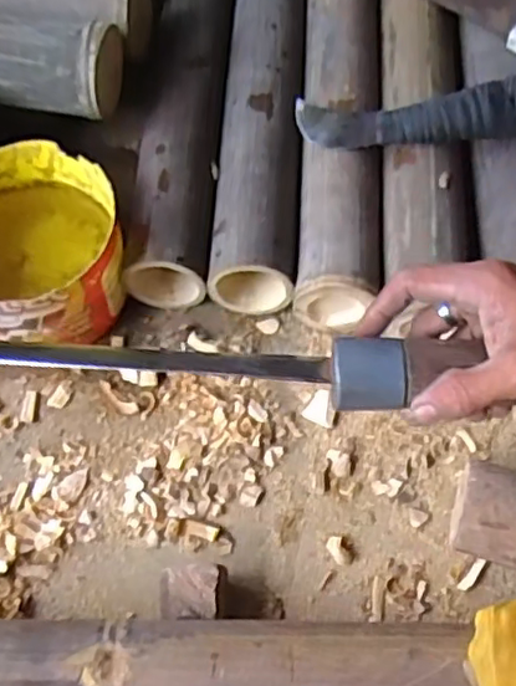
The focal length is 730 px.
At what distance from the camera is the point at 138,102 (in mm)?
720

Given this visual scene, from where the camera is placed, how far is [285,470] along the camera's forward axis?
576 millimetres

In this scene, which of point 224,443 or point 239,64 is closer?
point 224,443

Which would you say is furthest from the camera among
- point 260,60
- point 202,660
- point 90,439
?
point 260,60

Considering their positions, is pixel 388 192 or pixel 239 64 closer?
pixel 388 192

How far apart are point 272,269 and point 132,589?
270mm

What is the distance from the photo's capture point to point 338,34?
2.302ft

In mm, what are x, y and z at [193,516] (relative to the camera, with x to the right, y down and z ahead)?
(-50, 135, 555)

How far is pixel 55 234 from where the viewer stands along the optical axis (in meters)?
0.66

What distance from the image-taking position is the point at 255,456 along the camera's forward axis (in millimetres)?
579

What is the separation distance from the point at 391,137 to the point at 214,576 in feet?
1.26

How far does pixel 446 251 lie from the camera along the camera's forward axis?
1.908 ft

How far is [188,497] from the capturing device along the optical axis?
562 millimetres

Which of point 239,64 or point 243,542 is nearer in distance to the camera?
point 243,542

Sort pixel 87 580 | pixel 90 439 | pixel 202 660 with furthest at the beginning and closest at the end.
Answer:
pixel 90 439
pixel 87 580
pixel 202 660

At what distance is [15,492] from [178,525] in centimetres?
13.2

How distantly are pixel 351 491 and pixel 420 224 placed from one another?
22.3 cm

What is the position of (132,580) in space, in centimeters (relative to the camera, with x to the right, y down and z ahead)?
(-9.5, 18.0, 53.6)

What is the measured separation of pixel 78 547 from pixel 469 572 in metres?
0.30

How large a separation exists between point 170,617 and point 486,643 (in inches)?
8.24

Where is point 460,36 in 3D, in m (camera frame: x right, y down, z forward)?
(0.190, -0.283, 0.708)

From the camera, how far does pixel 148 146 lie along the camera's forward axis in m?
0.65

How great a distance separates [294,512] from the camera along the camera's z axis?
0.56 meters
